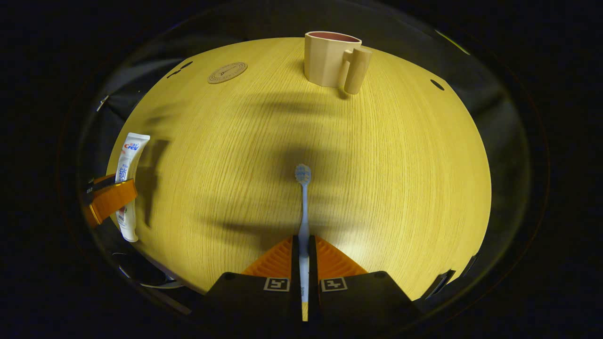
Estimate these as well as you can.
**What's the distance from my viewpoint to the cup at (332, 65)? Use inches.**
5.8 in

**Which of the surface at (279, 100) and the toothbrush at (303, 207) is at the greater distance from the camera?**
the surface at (279, 100)

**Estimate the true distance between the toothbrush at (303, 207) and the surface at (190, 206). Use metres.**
0.136 m

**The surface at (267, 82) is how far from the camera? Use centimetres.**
19.6 cm

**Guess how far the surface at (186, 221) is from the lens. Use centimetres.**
13.6 cm

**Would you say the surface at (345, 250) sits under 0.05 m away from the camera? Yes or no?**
no

